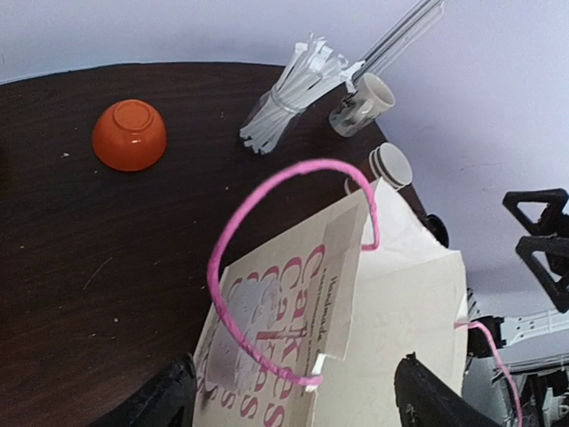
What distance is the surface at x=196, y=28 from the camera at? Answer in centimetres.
45.4 centimetres, roughly.
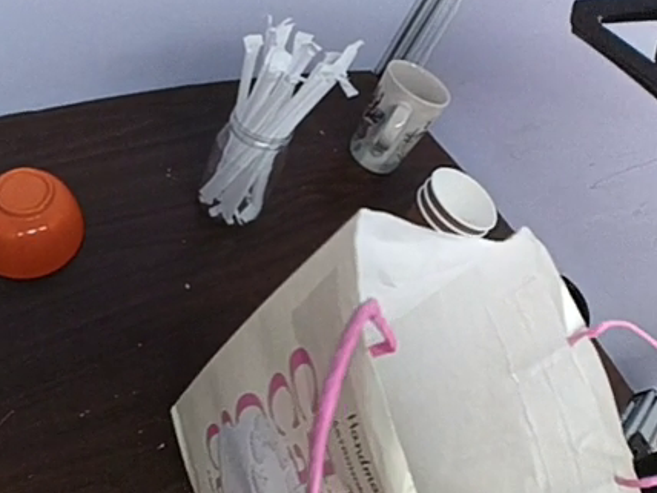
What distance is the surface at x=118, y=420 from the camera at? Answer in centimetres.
37.9 centimetres, roughly.
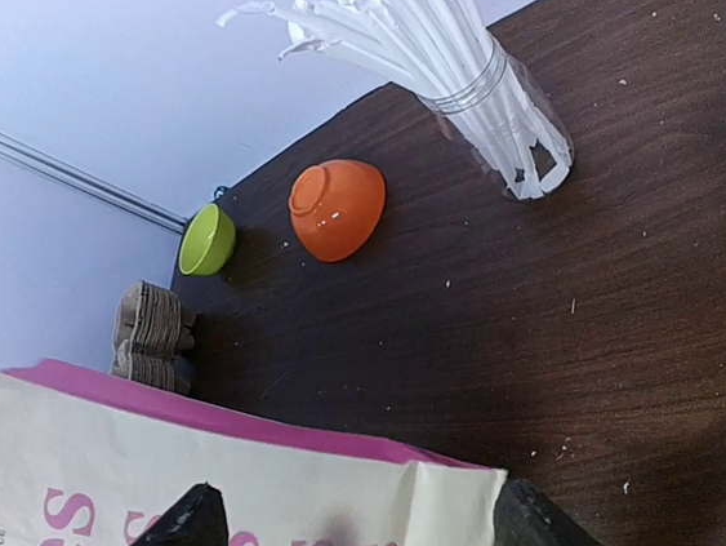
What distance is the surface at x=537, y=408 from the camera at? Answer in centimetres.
26.6 centimetres, roughly.
